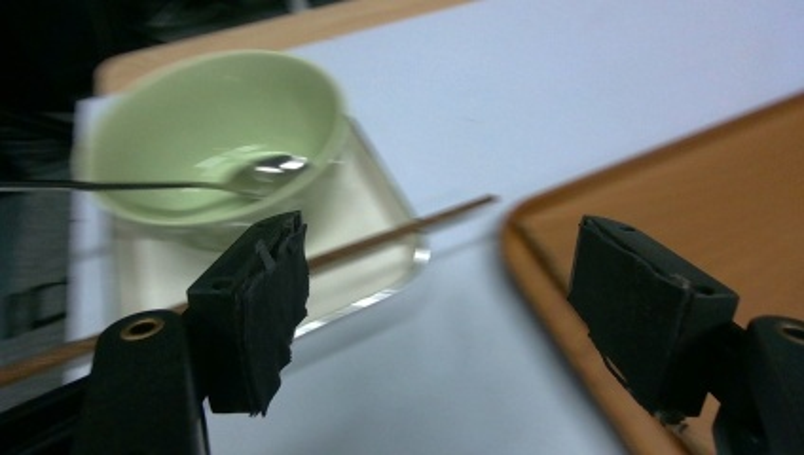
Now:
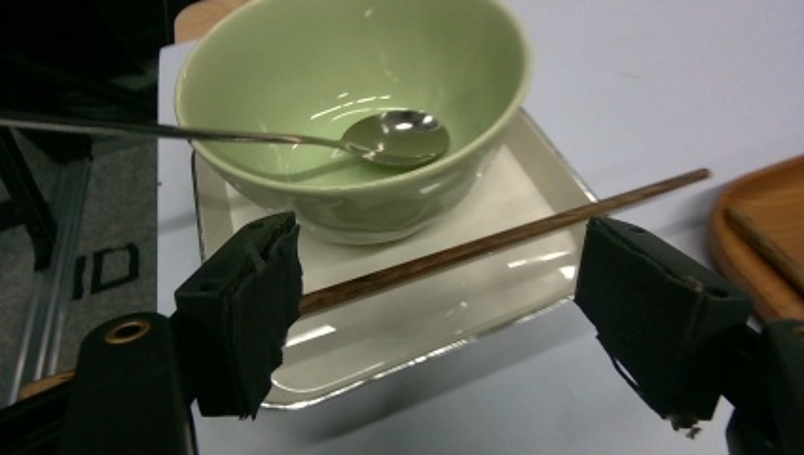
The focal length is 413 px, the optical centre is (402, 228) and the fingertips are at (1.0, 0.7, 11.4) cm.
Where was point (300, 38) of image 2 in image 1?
[185, 104]
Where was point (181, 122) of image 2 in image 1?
[93, 176]
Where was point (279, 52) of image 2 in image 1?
[169, 115]
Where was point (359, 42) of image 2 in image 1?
[231, 103]
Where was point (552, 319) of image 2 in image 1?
[376, 311]
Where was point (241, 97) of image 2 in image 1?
[144, 154]
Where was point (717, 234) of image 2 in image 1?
[506, 245]
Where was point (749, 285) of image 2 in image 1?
[528, 287]
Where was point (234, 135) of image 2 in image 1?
[137, 184]
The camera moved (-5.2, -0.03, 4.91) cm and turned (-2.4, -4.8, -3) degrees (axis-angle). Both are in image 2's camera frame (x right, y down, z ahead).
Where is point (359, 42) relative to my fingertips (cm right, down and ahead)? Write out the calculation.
In image 1: (231, 103)
Lens distortion: small
Corrected for the turn = (231, 103) rotated by (2.4, 4.8, 3) degrees = (275, 80)
Disparity in x = 275 − 359 = -84 px
Pixels from centre = 275 − 402 = -127 px
Depth = (focal length × move right − pixels from centre × move ahead) / disparity = (413 × (-5.2) − (-127) × 4.91) / (-84) = (-2147.6 − (-623.57)) / (-84) = -1524.03 / (-84) = 18.1 cm
Right of the camera = (x − centre x) × depth / focal length = (359 − 402) × 18.1 / 413 = -1.9 cm
Down from the camera = (y − centre y) × depth / focal length = (42 − 228) × 18.1 / 413 = -8.2 cm
Offset = (right, down, depth) − fingertips = (-1.9, -8.2, 18.1) − (1.0, 0.7, 11.4) = (-2.9, -8.9, 6.7) cm
If I closed now, would that point be between the fingertips? no
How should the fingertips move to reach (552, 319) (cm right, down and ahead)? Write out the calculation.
In image 1: (376, 311)
Lens distortion: small
Corrected for the turn = (376, 311) rotated by (2.4, 4.8, 3) degrees = (407, 292)
Disparity in x = 407 − 552 = -145 px
Pixels from centre = 407 − 402 = 5 px
Depth = (focal length × move right − pixels from centre × move ahead) / disparity = (413 × (-5.2) − 5 × 4.91) / (-145) = (-2147.6 − 24.55) / (-145) = -2172.15 / (-145) = 15.0 cm
Right of the camera = (x − centre x) × depth / focal length = (552 − 402) × 15.0 / 413 = 5.4 cm
Down from the camera = (y − centre y) × depth / focal length = (319 − 228) × 15.0 / 413 = 3.3 cm
Offset = (right, down, depth) − fingertips = (5.4, 3.3, 15.0) − (1.0, 0.7, 11.4) = (4.4, 2.6, 3.6) cm
If I closed now, would that point be between the fingertips? no
